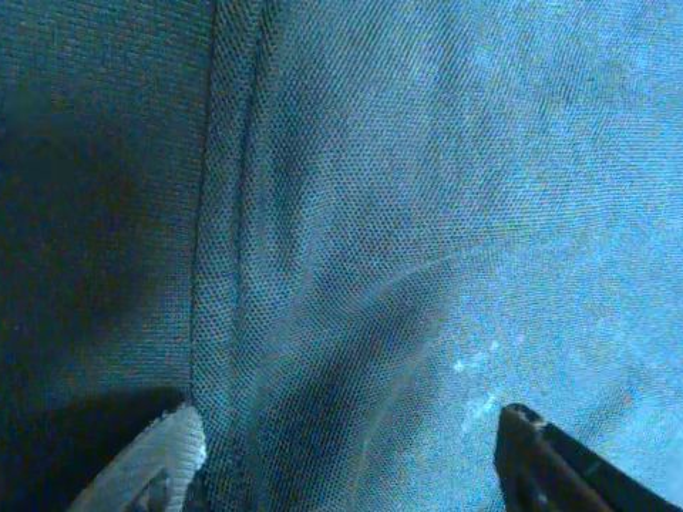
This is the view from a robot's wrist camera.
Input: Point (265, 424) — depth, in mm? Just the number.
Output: 102
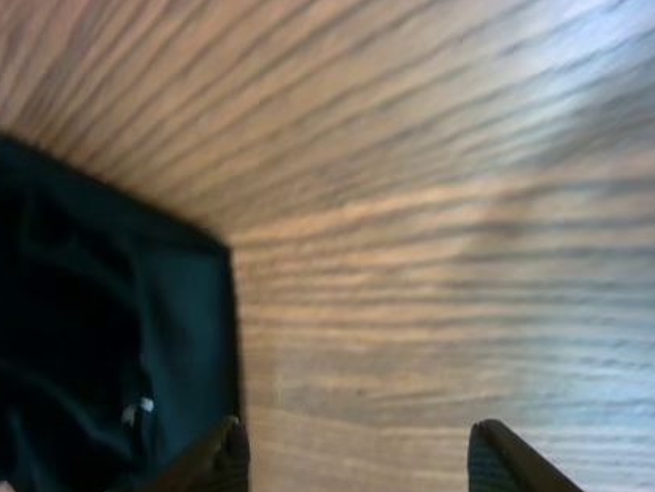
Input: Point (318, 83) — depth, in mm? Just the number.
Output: 161
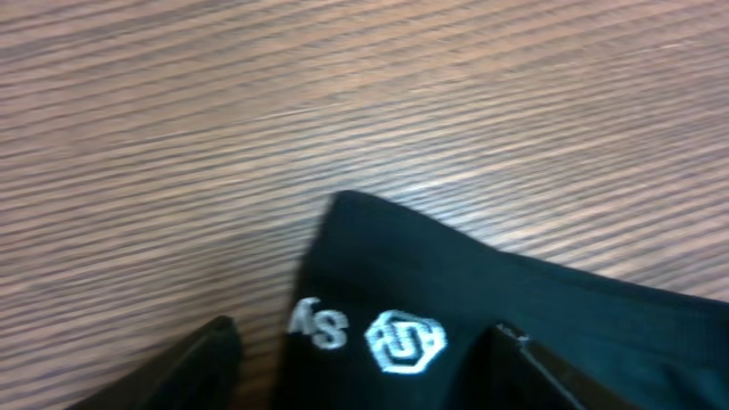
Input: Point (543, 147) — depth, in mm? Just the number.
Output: 134
